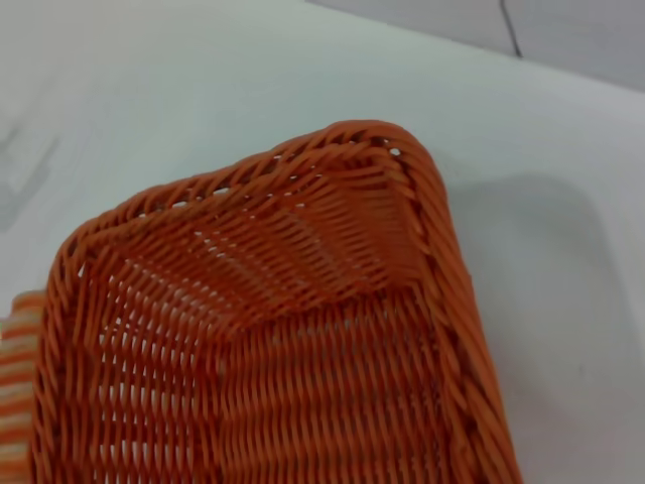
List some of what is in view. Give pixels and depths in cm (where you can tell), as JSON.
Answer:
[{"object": "basket", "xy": [302, 303], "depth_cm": 31.5}, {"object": "long bread", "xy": [13, 384]}]

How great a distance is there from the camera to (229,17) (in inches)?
18.00

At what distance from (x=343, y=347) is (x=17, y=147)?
1.230 ft

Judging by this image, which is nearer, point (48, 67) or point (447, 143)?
point (447, 143)

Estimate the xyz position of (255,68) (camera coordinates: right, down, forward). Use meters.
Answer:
(-0.052, -0.123, 0.428)

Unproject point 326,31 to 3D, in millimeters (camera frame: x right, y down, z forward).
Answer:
(-2, -142, 411)

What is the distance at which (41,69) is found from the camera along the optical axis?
55.2 cm

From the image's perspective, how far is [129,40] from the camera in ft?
1.656

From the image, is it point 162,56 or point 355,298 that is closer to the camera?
point 355,298

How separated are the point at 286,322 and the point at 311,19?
0.719 ft

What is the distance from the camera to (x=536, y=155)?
32.0 centimetres

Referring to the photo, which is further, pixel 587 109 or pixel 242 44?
pixel 242 44

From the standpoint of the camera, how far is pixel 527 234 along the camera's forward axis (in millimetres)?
303

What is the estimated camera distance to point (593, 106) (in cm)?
31.9

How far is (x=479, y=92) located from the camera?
34.8 cm

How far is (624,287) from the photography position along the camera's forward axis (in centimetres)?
28.0

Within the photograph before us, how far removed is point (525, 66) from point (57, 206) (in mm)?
346

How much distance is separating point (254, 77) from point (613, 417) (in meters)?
0.304
